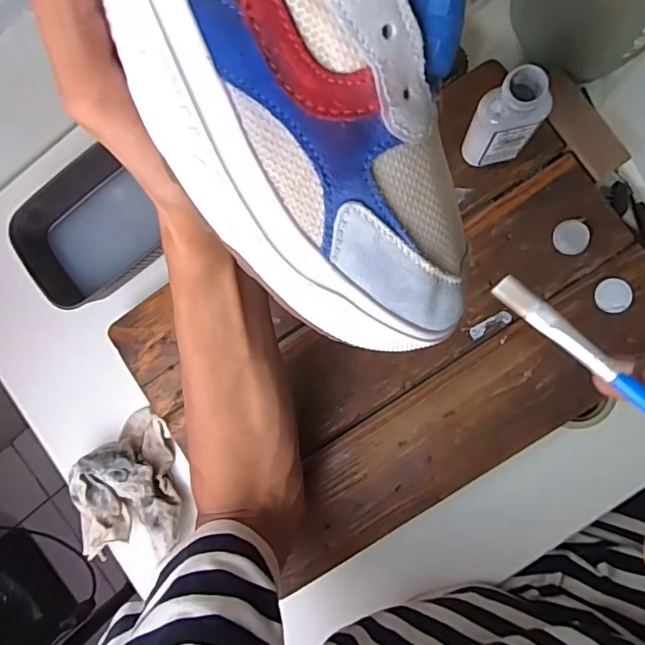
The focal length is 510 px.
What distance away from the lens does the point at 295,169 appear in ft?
0.528

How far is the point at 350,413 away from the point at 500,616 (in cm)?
19.8

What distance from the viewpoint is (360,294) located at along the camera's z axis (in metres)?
0.181

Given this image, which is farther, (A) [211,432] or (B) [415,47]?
(A) [211,432]

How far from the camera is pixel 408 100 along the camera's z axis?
154mm

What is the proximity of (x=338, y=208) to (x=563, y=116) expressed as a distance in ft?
1.143

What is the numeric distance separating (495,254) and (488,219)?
0.029m

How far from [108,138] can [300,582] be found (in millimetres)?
390

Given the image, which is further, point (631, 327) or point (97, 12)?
point (631, 327)

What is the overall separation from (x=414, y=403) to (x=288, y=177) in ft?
0.985

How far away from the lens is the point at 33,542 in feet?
4.501

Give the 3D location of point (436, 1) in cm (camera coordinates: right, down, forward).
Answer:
(3.2, -9.1, 14.4)

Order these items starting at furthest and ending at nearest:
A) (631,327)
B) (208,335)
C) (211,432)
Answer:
1. (631,327)
2. (211,432)
3. (208,335)

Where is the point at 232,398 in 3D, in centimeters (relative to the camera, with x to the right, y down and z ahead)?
(-5.4, 4.5, 30.6)

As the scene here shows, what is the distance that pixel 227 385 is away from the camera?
0.299m

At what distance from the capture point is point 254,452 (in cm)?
33.4

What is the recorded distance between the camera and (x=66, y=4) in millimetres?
156

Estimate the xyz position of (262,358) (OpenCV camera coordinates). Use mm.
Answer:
(-35, 21, 299)

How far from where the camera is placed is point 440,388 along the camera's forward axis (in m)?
0.423

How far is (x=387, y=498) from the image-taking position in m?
0.428

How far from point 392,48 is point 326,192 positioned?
4.5cm

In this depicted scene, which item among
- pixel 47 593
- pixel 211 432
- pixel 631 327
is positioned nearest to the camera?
pixel 211 432

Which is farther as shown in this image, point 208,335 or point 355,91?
point 208,335
